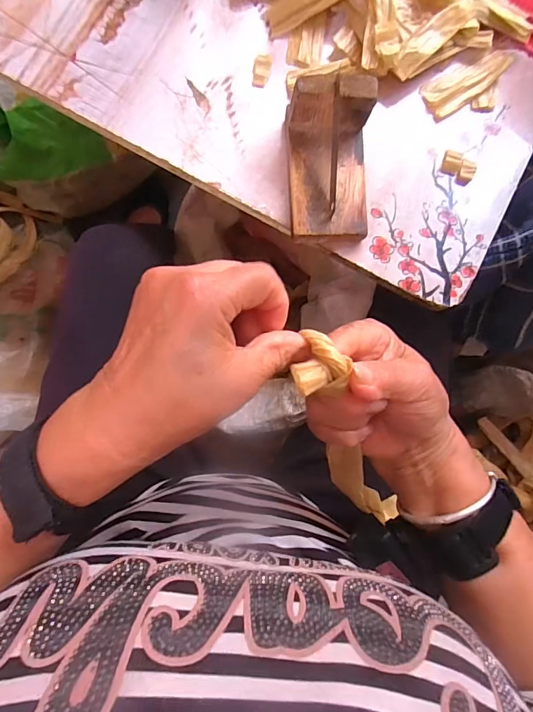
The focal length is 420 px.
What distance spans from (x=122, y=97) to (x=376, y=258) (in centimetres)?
24.8

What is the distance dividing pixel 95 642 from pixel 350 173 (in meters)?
0.343

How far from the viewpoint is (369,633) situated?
18.2 centimetres

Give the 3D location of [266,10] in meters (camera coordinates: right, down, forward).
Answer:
(0.000, -0.297, 0.364)

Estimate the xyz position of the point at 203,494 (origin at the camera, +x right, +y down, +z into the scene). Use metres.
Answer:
(-0.050, 0.109, 0.332)

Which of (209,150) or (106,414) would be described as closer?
(106,414)

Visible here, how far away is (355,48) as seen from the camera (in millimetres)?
363

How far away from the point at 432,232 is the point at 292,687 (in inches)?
13.22

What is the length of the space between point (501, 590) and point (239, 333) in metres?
0.228

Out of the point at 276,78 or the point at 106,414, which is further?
the point at 276,78

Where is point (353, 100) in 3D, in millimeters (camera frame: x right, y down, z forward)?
(65, -191, 316)

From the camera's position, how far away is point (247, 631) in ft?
0.569

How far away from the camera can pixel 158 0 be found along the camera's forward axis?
359 mm

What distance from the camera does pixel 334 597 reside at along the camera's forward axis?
0.644 feet

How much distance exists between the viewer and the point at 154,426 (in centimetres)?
19.2

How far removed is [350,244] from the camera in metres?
0.353

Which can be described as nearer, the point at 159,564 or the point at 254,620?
the point at 254,620

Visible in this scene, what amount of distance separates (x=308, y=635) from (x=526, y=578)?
166 millimetres

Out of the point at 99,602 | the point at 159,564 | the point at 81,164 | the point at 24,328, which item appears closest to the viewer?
the point at 99,602

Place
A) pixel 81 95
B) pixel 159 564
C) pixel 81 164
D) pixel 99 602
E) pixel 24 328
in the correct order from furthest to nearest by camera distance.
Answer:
pixel 81 164 > pixel 24 328 > pixel 81 95 > pixel 159 564 > pixel 99 602

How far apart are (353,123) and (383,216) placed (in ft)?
0.252

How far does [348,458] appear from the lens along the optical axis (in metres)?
0.291

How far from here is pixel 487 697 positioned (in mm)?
175
